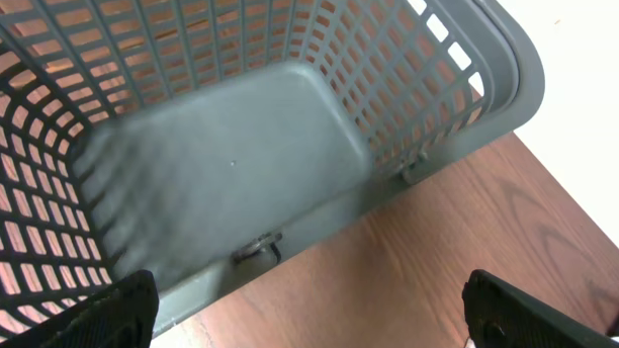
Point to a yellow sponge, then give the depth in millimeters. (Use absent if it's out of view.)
absent

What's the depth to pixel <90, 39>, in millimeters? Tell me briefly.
306 mm.

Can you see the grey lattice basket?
yes

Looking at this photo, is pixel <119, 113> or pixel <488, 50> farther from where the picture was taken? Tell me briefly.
I'd go with pixel <119, 113>.

